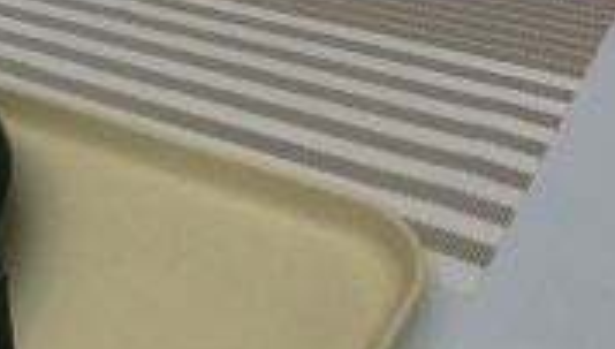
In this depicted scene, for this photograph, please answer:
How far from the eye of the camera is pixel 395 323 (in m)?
0.198

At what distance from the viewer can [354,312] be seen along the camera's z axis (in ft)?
0.702

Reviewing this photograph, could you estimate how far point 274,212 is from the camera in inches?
9.76

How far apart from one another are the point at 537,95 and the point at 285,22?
0.410 ft

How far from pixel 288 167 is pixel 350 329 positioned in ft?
0.272

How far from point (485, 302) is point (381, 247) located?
0.035m

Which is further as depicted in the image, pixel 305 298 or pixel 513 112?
pixel 513 112

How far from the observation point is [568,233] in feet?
0.819

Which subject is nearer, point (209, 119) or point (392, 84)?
point (209, 119)

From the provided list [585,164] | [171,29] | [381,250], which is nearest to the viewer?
[381,250]

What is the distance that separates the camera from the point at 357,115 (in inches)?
12.06

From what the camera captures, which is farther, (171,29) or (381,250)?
(171,29)

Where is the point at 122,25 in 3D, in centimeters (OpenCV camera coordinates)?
(-9.1, -7.2, 37.0)

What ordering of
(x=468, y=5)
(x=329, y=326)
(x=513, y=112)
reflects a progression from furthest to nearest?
(x=468, y=5) > (x=513, y=112) > (x=329, y=326)

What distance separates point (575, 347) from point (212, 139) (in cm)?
15.0

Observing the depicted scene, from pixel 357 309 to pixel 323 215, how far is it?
0.125 ft

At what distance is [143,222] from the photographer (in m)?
0.243

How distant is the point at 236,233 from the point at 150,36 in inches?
6.15

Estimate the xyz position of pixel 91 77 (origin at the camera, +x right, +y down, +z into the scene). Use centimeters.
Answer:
(-9.4, -4.2, 32.7)

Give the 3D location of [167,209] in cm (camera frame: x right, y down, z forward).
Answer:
(-4.7, 1.2, 24.9)

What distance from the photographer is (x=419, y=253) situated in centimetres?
21.9

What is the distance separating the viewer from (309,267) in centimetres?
22.8

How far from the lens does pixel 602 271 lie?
236mm
